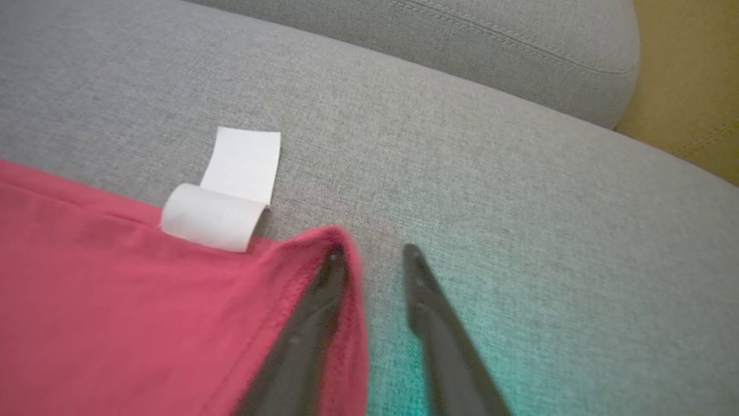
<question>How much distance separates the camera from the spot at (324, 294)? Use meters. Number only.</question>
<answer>0.080</answer>
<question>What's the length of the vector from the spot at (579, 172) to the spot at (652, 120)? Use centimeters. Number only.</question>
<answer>27.8</answer>
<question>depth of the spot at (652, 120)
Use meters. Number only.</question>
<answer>0.310</answer>
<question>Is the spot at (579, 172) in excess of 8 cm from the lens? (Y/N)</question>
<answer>Y</answer>
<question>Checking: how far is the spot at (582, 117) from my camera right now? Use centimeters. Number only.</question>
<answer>28.5</answer>
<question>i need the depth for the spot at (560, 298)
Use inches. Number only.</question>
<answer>4.5</answer>
